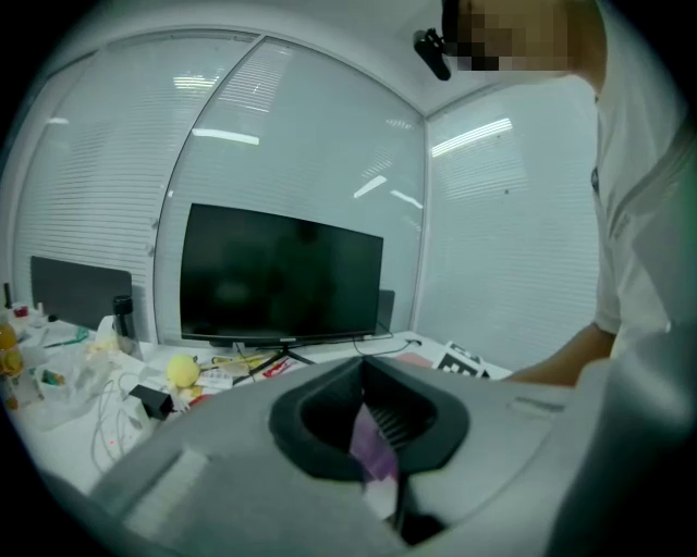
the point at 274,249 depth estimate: 44.1 cm
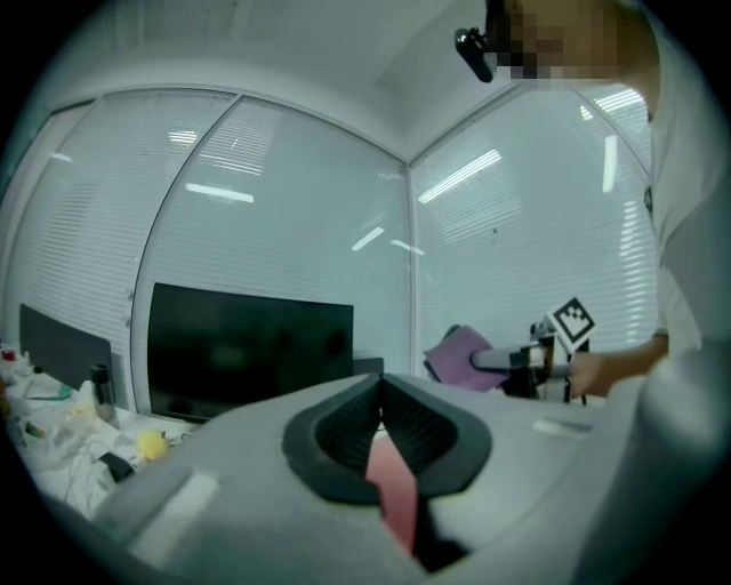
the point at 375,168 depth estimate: 100.1 cm
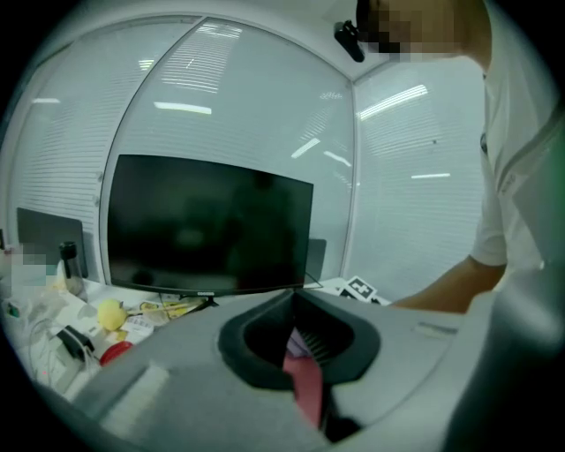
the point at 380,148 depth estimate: 66.3 cm
